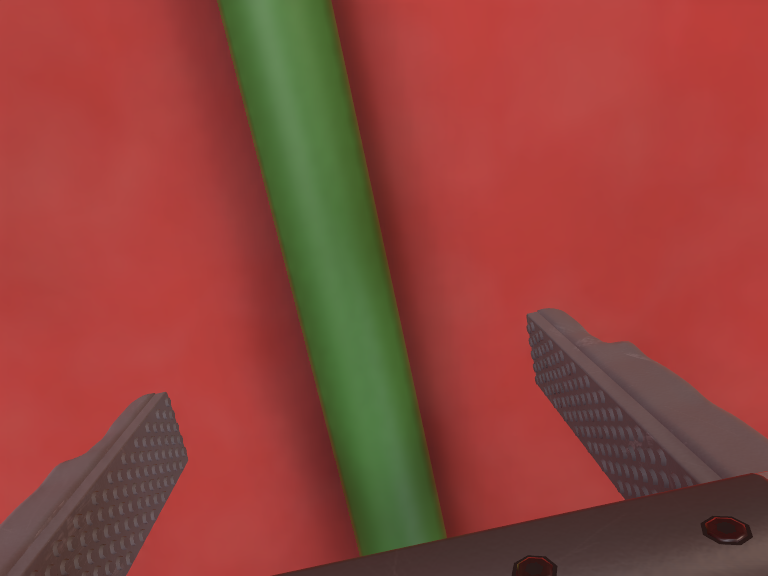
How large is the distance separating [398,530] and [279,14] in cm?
18.0

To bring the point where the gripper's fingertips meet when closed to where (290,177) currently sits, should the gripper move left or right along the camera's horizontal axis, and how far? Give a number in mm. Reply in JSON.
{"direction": "left", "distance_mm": 21}

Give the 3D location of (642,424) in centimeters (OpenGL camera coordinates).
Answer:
(4.6, -2.5, -10.7)

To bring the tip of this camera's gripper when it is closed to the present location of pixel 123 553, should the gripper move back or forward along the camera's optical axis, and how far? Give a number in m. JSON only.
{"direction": "back", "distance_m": 0.047}

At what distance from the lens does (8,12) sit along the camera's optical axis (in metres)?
0.206

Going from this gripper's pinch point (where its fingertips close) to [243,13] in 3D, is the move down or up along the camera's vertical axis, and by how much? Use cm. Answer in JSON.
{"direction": "up", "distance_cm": 11.3}

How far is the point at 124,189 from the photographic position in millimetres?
221

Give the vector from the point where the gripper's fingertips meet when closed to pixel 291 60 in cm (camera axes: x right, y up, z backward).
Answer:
(-1.9, 10.0, 0.2)

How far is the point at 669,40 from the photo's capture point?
216 millimetres

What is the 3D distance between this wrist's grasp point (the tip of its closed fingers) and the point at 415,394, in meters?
0.048

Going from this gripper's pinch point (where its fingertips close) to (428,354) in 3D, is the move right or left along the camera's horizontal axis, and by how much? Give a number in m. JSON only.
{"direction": "right", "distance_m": 0.027}

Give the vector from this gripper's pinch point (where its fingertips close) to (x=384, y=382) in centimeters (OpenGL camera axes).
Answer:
(0.9, -0.2, -2.5)

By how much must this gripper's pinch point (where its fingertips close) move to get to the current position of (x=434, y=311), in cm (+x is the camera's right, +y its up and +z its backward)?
(2.9, 2.1, -5.3)

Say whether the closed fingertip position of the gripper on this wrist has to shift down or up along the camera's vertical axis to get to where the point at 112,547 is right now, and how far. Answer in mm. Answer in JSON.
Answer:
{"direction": "down", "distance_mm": 27}

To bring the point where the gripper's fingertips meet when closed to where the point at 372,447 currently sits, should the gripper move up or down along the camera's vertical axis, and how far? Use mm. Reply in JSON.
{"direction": "down", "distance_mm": 26}

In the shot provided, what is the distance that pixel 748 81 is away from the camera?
221mm

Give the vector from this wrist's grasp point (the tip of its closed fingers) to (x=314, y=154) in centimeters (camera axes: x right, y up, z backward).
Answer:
(-1.3, 7.3, -0.4)

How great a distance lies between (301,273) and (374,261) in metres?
0.025

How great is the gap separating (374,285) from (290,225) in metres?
0.035

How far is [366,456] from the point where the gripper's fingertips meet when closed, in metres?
0.041
